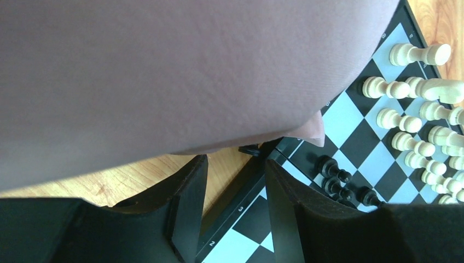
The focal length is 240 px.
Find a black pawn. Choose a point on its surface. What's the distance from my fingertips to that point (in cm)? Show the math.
Where the fingertips would meet: at (235, 163), depth ≈ 14.9 cm
Black pawn: at (329, 170), depth ≈ 17.5 cm
Forward = object depth - fingertip depth = 17.5 - 14.9 = 2.6 cm
Right of the fingertips ≈ 7.0 cm
Down from the fingertips ≈ 0.8 cm
Straight-line distance = √(forward² + right² + down²) = √(2.6² + 7.0² + 0.8²) = 7.5 cm
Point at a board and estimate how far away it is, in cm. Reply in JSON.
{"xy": [236, 242], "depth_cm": 17.4}
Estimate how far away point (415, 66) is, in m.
0.188
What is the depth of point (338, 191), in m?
0.181
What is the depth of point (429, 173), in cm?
22.6
